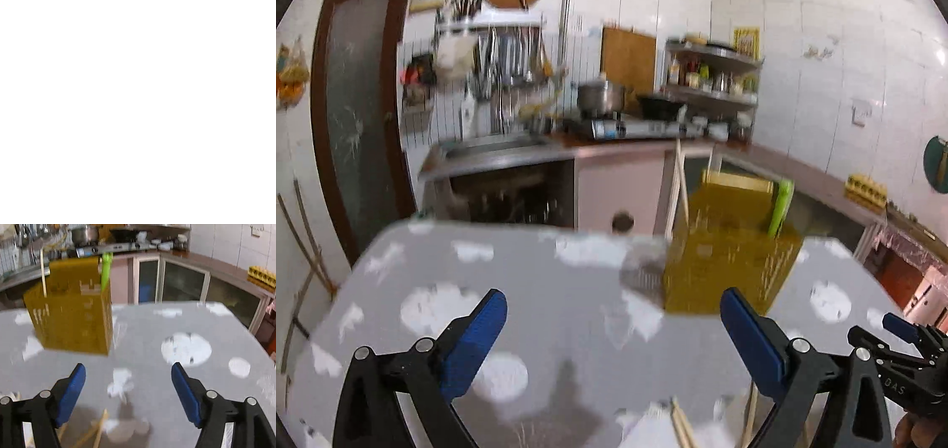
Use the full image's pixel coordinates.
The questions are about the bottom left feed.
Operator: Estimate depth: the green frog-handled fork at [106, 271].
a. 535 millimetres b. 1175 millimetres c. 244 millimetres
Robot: c.
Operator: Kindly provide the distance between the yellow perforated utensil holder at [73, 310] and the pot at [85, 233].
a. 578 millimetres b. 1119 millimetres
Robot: b.
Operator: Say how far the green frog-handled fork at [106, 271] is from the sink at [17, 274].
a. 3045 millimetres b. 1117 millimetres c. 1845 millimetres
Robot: b.
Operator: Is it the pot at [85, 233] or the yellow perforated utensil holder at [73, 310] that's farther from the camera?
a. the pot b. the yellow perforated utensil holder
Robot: a.
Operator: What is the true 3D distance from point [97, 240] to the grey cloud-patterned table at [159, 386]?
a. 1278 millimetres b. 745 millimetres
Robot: a.
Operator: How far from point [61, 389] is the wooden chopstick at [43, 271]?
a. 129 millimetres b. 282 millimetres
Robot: b.
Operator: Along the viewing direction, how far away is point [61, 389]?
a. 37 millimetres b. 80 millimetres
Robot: b.
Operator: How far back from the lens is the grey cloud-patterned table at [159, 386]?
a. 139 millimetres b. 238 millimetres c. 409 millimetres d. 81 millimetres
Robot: b.
